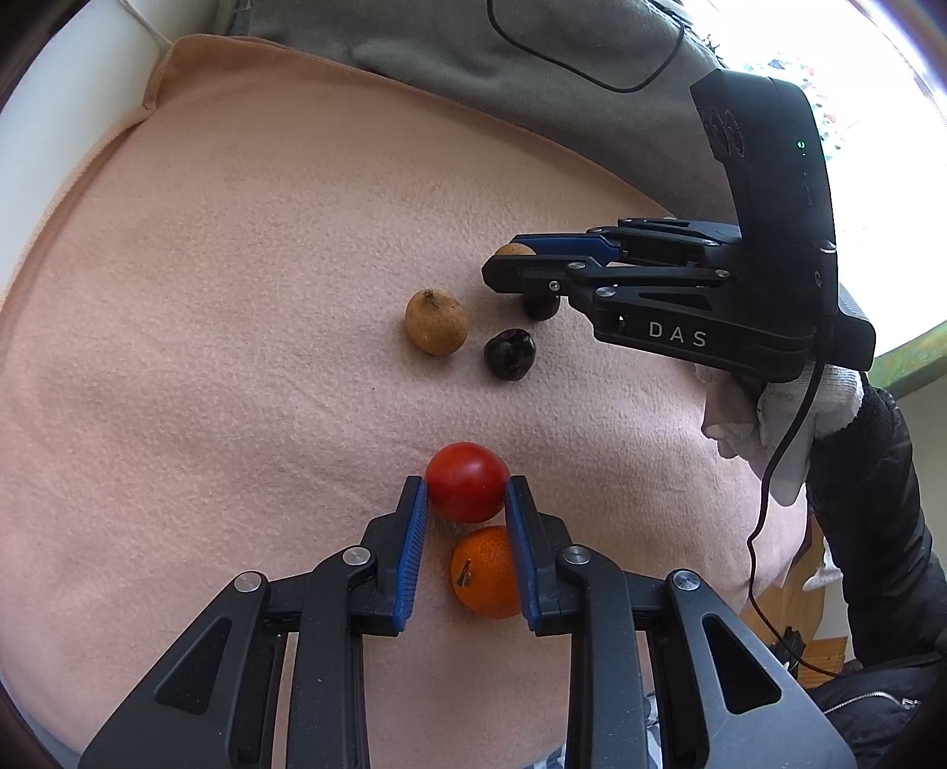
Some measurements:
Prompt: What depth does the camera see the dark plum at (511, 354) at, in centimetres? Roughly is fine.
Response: 16 cm

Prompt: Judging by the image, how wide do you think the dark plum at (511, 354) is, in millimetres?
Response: 25 mm

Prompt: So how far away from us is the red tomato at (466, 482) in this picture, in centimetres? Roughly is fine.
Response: 12 cm

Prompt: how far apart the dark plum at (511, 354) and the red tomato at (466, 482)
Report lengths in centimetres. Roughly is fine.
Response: 7 cm

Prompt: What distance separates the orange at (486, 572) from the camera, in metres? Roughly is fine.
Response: 0.11 m

